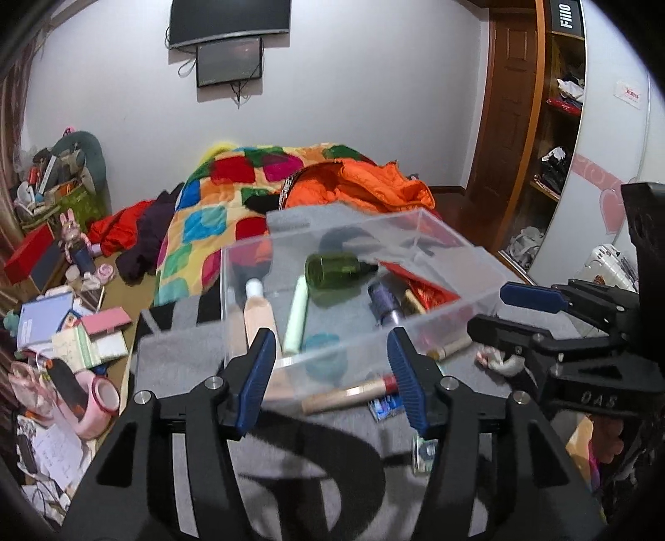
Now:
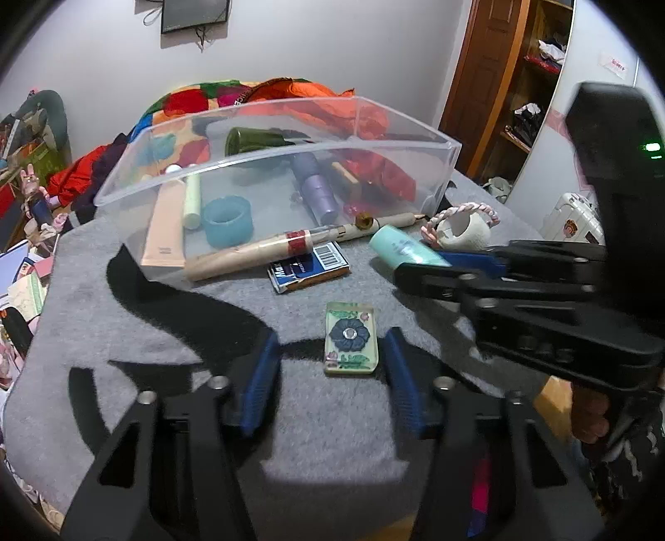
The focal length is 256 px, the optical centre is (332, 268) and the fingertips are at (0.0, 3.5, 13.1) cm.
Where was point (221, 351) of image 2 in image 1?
[341, 465]
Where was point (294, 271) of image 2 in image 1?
[388, 405]
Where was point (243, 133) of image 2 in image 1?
[323, 260]
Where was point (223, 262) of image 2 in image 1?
[335, 402]
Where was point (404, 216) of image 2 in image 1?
[464, 341]
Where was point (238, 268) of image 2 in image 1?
[345, 405]
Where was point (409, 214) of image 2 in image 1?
[468, 339]
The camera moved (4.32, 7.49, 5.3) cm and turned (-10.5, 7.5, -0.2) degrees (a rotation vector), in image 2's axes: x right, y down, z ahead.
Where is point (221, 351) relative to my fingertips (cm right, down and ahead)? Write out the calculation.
In image 1: (341, 465)
Lens distortion: too large to triangulate
Estimated depth: about 12.1 cm
Right of the camera: about -5.9 cm
Down from the camera: about 4.3 cm
From the fingertips = (right, down, depth) - fingertips = (-5.9, 4.3, 12.1) - (0.0, 3.5, 13.1) = (-5.9, 0.8, -1.0) cm
Between the fingers? no
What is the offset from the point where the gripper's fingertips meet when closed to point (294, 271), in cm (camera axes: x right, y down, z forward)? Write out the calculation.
In image 1: (388, 405)
Lens distortion: too large to triangulate
Estimated depth: about 15.6 cm
Right of the camera = (x - centre x) * depth / focal length = (294 - 332) * 15.6 / 256 = -2.3 cm
Down from the camera = (y - centre y) * depth / focal length = (271 - 268) * 15.6 / 256 = 0.2 cm
From the fingertips = (right, down, depth) - fingertips = (-2.3, 0.2, 15.6) - (0.0, 3.5, 13.1) = (-2.3, -3.3, 2.5) cm
Between the fingers? no
